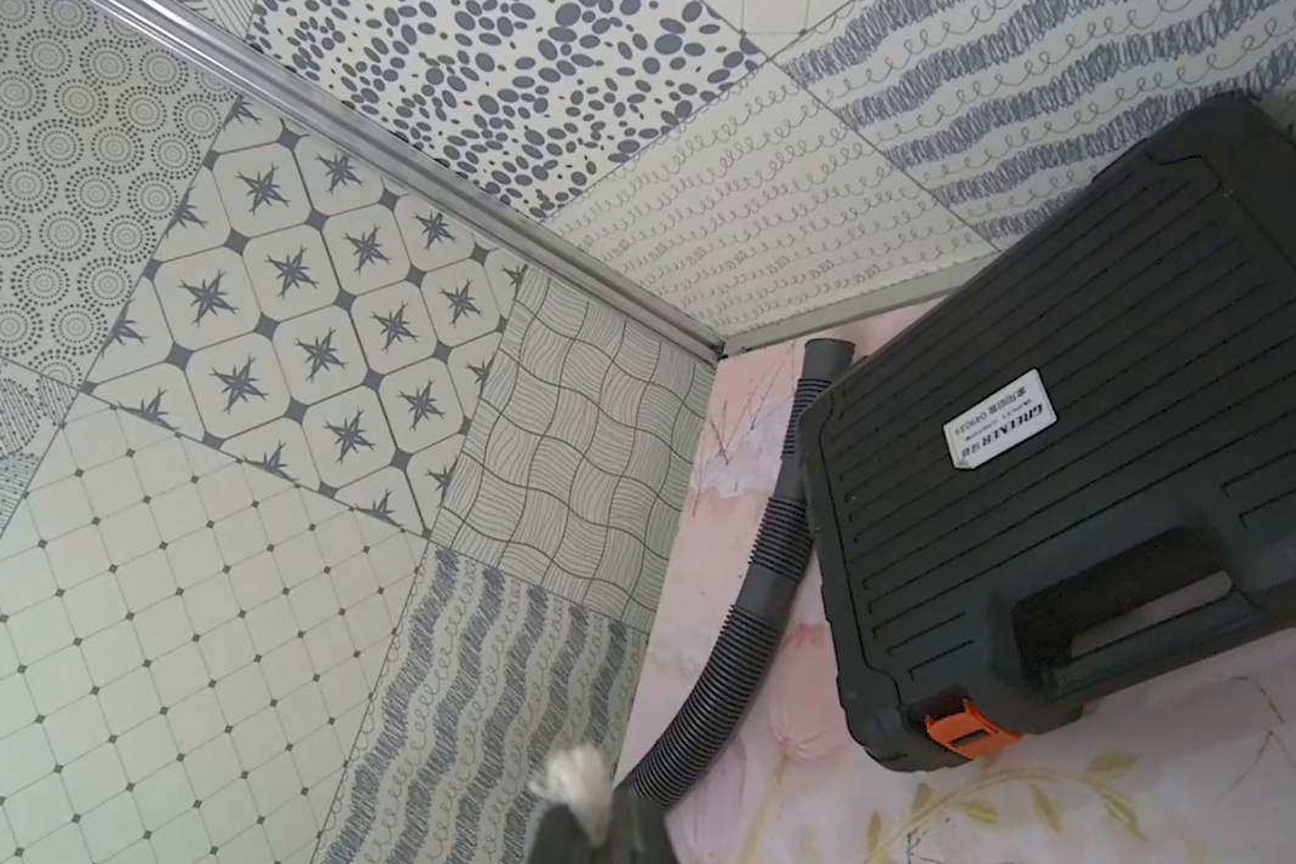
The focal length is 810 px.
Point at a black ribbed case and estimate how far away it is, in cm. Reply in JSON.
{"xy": [1176, 456], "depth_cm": 43.0}
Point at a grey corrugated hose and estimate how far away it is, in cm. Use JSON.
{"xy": [722, 671], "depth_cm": 71.2}
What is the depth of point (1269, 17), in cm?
45.4
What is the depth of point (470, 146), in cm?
83.2
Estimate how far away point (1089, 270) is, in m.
0.518
